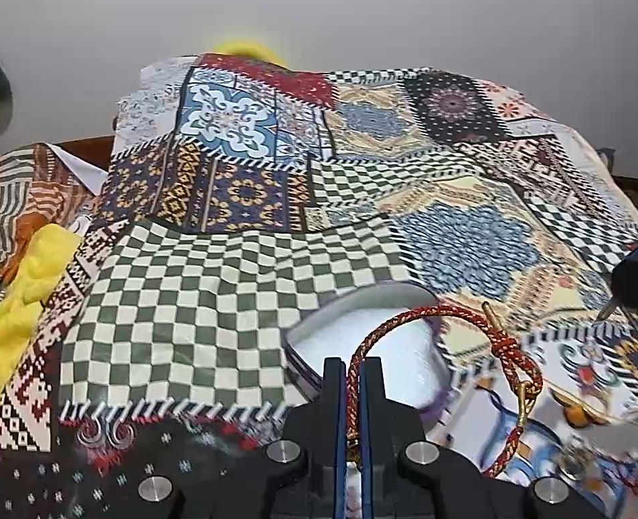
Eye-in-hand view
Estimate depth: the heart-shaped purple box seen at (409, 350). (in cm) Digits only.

23.3

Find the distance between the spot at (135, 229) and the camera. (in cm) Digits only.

34.7

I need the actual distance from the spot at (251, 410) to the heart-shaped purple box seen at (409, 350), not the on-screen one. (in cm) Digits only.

10.2

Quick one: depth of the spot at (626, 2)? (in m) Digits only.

1.102

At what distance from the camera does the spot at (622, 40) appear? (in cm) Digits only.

122.2

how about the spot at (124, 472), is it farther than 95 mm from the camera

yes

